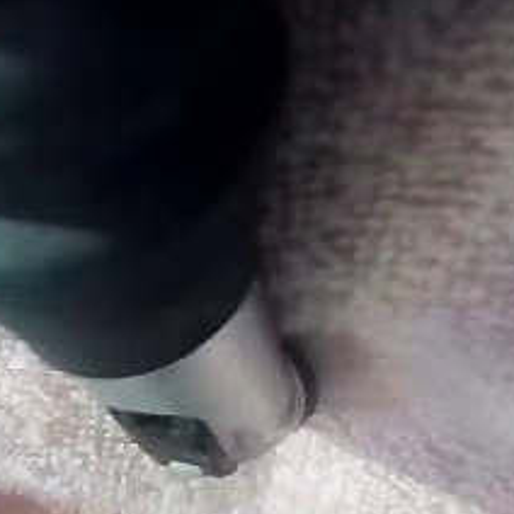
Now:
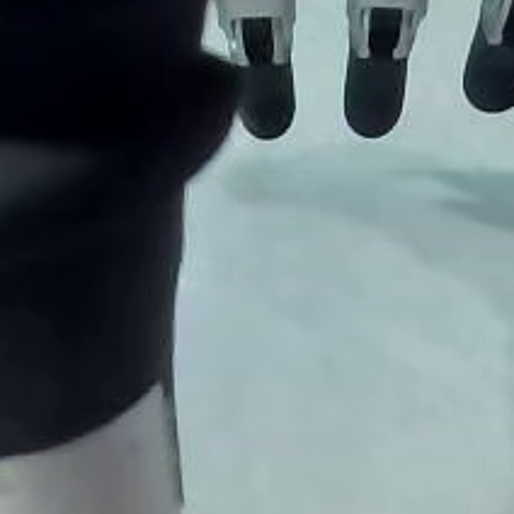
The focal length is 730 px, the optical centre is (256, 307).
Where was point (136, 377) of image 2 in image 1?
on the gripper
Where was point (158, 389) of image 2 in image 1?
on the gripper
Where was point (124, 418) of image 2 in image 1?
on the gripper
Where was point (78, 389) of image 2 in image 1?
on the gripper
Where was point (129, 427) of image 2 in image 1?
on the gripper
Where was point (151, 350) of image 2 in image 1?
on the gripper
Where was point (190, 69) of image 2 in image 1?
on the gripper
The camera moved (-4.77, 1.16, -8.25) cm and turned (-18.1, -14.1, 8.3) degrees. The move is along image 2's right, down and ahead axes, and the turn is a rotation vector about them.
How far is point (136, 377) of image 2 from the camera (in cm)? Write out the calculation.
Same point in image 1: it moves with the camera, so can't triangulate
Depth ≈ 6.7 cm
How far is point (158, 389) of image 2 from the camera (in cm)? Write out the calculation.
Same point in image 1: it moves with the camera, so can't triangulate
Depth ≈ 7.3 cm
